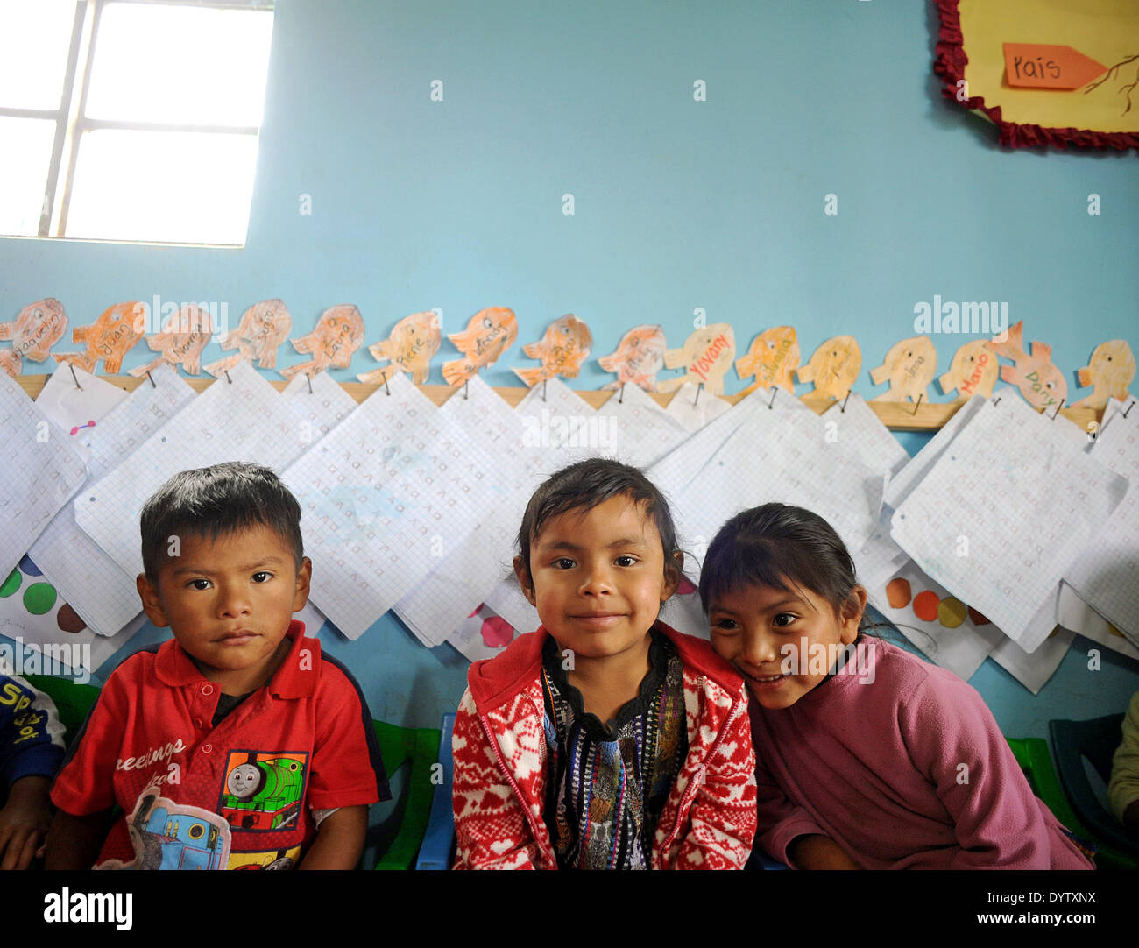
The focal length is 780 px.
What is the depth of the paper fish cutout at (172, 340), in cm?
128.8
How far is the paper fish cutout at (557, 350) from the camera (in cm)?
130.7
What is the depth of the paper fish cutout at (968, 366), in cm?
131.8
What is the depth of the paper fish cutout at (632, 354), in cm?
131.0
